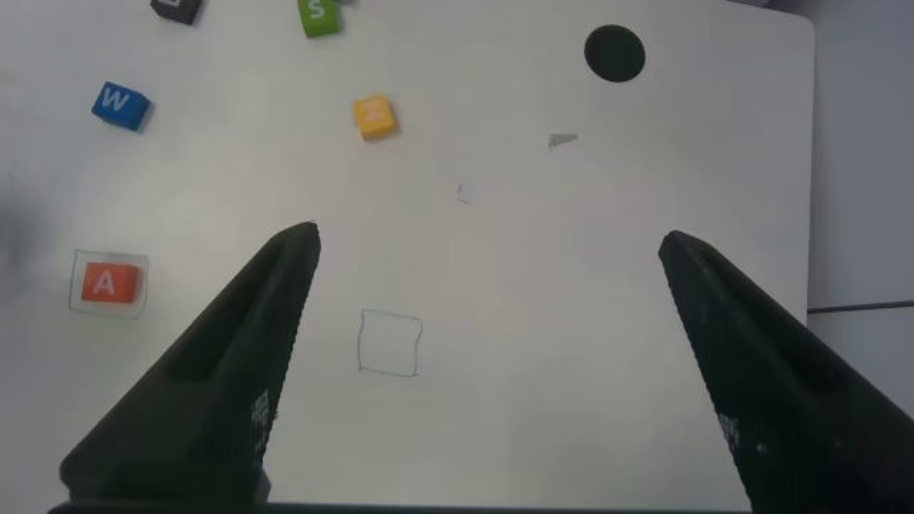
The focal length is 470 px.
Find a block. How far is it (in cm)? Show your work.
Pixel: (122, 106)
Endpoints: (113, 123), (129, 89)
Apparent size = sqrt((129 - 113)^2 + (123 - 89)^2) = 38 px
True size: about 3.0 cm
Distance = focal length * true size / apparent size = 470 * 3.0 / 38 = 37.1 cm
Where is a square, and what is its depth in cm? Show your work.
Pixel: (392, 330)
Endpoints: (385, 372), (392, 314)
Apparent size = sqrt((392 - 385)^2 + (372 - 314)^2) = 58 px
True size: about 4.7 cm
Distance = focal length * true size / apparent size = 470 * 4.7 / 58 = 38.1 cm
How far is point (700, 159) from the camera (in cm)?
42.4
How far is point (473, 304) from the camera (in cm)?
38.8
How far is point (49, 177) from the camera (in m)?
0.374
